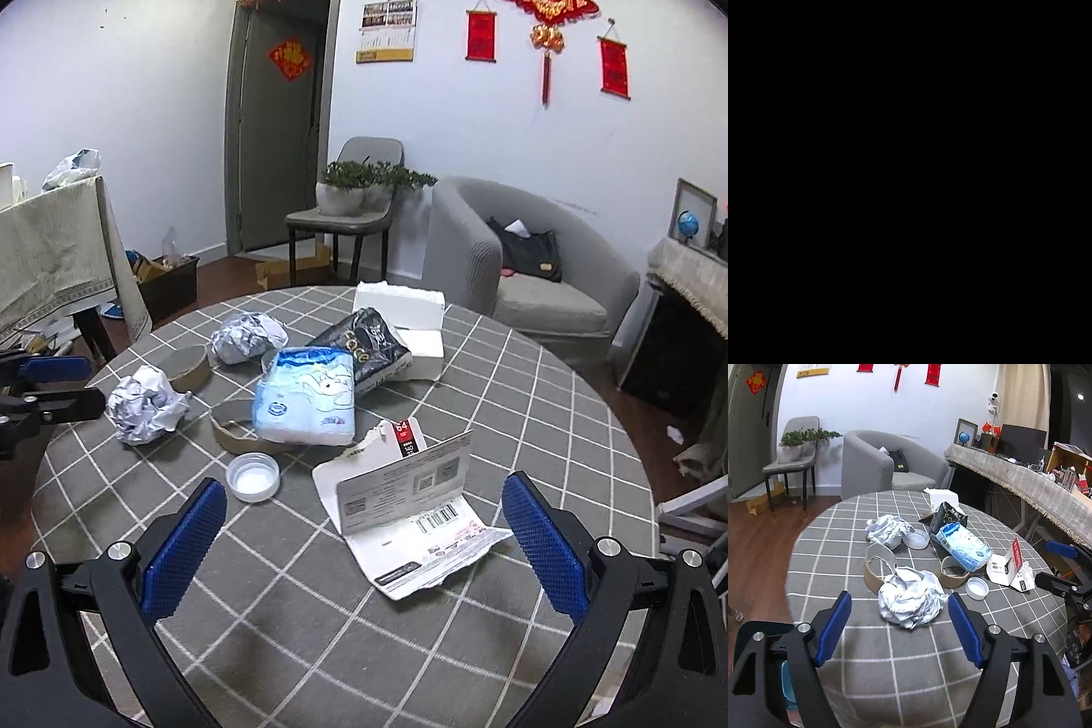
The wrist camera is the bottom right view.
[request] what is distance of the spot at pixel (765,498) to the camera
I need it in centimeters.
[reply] 113.1
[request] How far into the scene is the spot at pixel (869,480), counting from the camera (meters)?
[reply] 0.916
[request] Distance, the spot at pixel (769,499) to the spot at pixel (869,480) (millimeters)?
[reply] 893
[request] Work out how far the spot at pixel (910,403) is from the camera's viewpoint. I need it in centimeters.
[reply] 119.8
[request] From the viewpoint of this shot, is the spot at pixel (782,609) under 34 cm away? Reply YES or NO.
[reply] NO.
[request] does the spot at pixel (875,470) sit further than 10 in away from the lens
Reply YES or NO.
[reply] YES.
